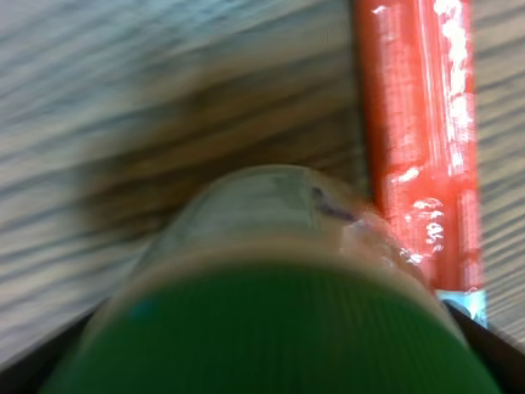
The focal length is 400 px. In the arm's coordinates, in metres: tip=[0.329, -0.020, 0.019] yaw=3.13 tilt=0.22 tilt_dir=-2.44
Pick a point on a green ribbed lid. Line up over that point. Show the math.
Green ribbed lid: pixel (257, 327)
Going straight down, the gripper lands at: (271, 266)
Offset right in the image: about -0.009 m
Offset up in the image: about 0.026 m (measured in the arm's xy plane; from this camera angle, the point appears below the landing spot)
Image right, in the arm's axes = (cos(yaw), sin(yaw)) = (cos(3.13), sin(3.13)) = (-1.000, 0.012)
Image up, in the arm's axes = (-sin(yaw), cos(yaw)) = (-0.012, -1.000)
Move = offset right * image right + offset up * image up = -0.009 * (-1.000, 0.012) + 0.026 * (-0.012, -1.000) = (0.009, -0.026) m
Target = tip + move = (0.329, -0.020) + (0.009, -0.026) = (0.338, -0.046) m
Length of the move = sqrt(0.009^2 + (-0.026)^2) = 0.028 m
Lined up already (within 0.02 m)? 0.028 >= 0.02, so no
